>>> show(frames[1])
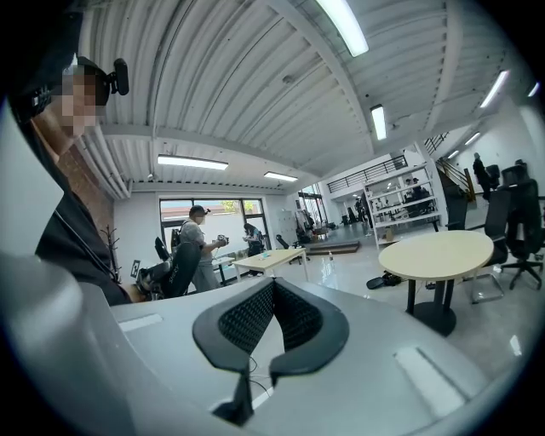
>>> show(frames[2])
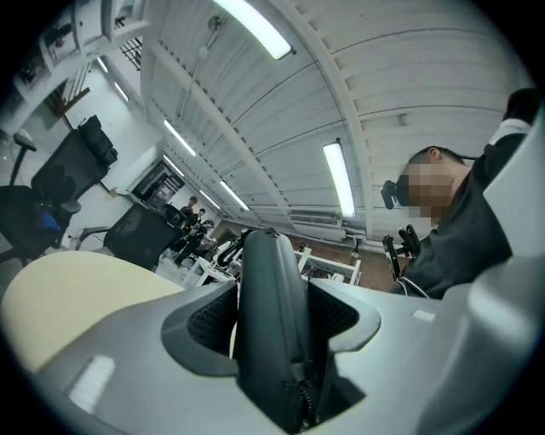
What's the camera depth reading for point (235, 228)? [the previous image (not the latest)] 13.7 feet
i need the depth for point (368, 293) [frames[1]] 4.7 feet
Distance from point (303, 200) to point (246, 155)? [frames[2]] 5.0 feet
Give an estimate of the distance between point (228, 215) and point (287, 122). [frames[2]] 14.1 feet
